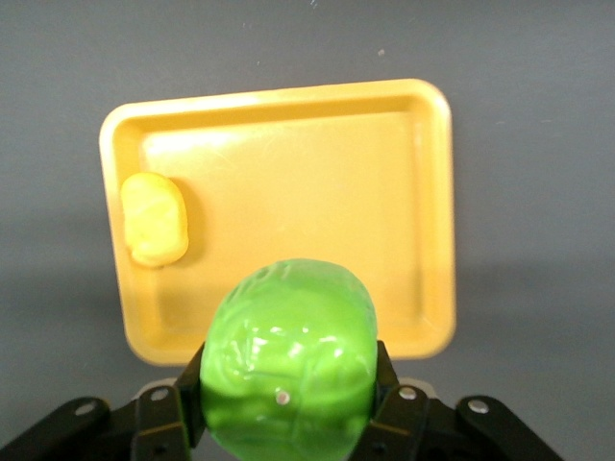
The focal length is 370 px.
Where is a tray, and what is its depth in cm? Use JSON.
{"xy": [333, 173], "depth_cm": 37.2}
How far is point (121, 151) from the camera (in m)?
0.358
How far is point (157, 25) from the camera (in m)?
0.364
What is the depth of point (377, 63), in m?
0.358
